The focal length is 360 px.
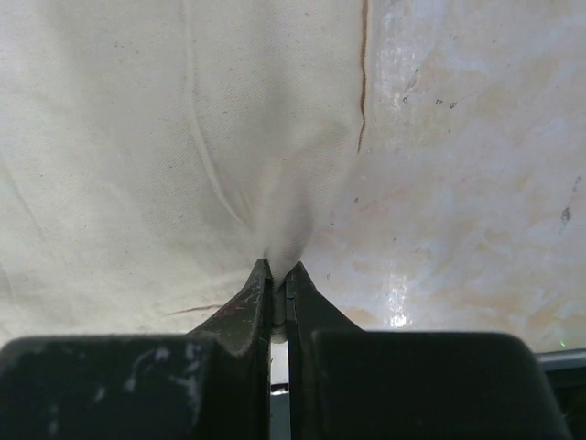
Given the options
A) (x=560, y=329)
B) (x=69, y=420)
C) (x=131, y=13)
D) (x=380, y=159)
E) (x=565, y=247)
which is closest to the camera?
(x=69, y=420)

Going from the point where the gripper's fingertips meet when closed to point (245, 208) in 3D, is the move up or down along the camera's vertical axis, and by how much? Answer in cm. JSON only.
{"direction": "up", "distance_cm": 2.6}

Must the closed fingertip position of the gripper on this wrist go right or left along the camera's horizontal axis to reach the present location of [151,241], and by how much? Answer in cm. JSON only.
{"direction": "left", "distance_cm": 5.6}

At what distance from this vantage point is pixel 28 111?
0.127 m

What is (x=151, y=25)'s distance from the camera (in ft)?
0.380

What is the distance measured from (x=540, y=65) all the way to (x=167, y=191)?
0.478ft

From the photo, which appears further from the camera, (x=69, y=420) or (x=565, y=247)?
(x=565, y=247)

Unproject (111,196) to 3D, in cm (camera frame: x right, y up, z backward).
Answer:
(-7.3, 1.1, -14.2)

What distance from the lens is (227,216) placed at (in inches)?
5.79

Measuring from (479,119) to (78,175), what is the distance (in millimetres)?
155

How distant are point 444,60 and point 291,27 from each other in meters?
0.055

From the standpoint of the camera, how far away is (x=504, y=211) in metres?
0.152

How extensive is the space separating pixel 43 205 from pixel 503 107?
0.602 ft

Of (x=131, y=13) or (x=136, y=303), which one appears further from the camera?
(x=136, y=303)

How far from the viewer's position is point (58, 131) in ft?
0.428

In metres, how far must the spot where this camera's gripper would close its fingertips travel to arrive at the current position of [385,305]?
0.057

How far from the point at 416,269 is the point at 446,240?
18mm

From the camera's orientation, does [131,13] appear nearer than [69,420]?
No

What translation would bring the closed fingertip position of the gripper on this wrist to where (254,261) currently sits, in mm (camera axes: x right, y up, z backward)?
(-13, 3, -9)

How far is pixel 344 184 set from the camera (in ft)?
0.468

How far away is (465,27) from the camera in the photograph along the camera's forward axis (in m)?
0.120

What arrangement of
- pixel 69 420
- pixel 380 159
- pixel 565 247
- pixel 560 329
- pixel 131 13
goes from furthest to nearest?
pixel 560 329, pixel 565 247, pixel 380 159, pixel 131 13, pixel 69 420

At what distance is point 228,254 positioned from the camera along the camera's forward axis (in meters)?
0.156

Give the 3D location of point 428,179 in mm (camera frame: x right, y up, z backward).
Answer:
(55, 18, -144)

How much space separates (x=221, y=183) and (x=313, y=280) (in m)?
0.060

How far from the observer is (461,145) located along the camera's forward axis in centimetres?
13.9

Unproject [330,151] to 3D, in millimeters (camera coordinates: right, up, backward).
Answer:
(14, 27, -136)
